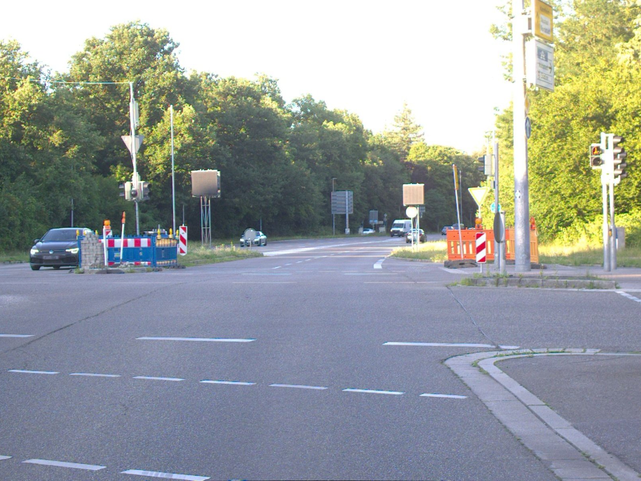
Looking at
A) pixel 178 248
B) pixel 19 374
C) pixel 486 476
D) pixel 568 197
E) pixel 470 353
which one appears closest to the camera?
pixel 486 476

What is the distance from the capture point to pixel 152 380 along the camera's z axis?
40.1 ft

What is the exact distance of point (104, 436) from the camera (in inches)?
366

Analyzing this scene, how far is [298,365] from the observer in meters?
13.3

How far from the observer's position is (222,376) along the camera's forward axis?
41.6ft

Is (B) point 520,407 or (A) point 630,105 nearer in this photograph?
(B) point 520,407

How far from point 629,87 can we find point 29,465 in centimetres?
5848

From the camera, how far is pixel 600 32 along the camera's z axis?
79.7 meters

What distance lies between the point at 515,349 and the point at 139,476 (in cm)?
737

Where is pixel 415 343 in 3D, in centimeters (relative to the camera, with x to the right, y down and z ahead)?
(106, 114, 1540)

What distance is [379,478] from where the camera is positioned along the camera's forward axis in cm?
791

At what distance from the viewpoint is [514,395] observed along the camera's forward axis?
37.3 ft

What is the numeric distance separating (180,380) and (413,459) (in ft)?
13.5

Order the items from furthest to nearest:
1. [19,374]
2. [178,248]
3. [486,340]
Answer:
[178,248]
[486,340]
[19,374]

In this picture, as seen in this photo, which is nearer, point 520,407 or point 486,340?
point 520,407

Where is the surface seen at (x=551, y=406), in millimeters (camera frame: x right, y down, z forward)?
(1786, 1272, 10624)

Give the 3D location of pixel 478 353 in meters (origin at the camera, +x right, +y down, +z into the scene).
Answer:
(1.65, 1.17, 14.30)

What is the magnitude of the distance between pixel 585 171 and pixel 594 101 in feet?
11.2

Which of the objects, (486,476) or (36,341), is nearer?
(486,476)

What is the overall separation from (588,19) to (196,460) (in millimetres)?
73816

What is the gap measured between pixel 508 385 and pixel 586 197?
169 feet

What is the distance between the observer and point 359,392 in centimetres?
1131

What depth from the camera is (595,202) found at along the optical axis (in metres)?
61.0
